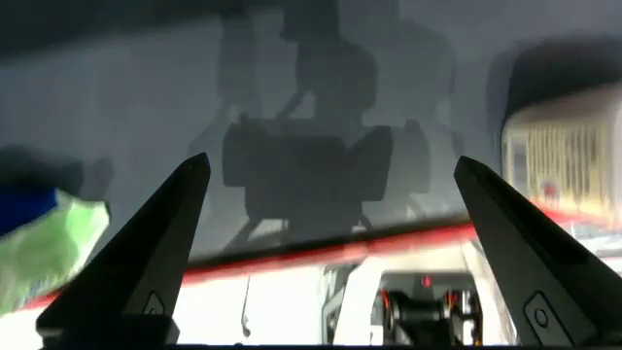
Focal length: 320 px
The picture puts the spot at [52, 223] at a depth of 173 mm.
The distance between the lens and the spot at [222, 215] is 182 mm.
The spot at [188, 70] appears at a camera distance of 178 mm.
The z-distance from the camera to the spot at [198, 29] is 177 mm.
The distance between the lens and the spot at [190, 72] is 178 mm.
